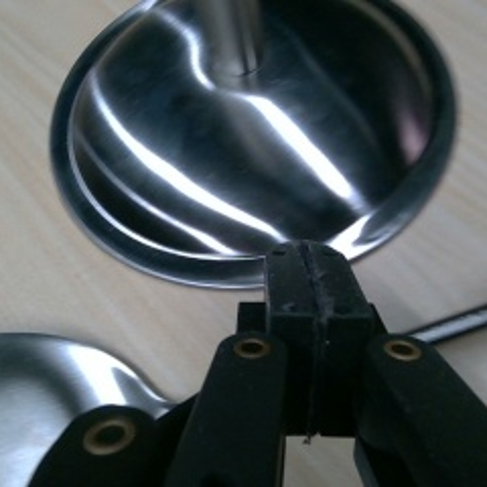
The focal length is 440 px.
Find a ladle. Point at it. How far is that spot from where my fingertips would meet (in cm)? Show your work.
Where the fingertips would meet: pixel (292, 269), depth ≈ 11.2 cm
Ladle: pixel (252, 124), depth ≈ 15.0 cm
Forward = object depth - fingertip depth = 15.0 - 11.2 = 3.8 cm
Right of the fingertips ≈ -1.0 cm
Down from the fingertips ≈ -4.7 cm
Straight-line distance = √(forward² + right² + down²) = √(3.8² + (-1.0)² + (-4.7)²) = 6.1 cm
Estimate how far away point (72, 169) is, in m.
0.157
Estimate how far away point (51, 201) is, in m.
0.155
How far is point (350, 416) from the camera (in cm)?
7.7
